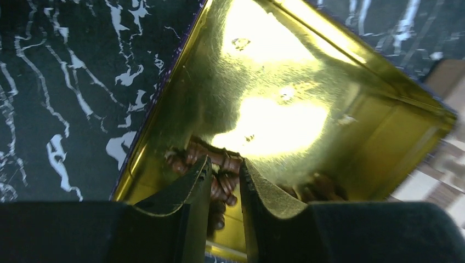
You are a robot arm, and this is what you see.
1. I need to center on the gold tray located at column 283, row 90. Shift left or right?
Right.
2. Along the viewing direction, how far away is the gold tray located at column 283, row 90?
7.0in.
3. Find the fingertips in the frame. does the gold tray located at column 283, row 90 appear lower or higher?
Higher.
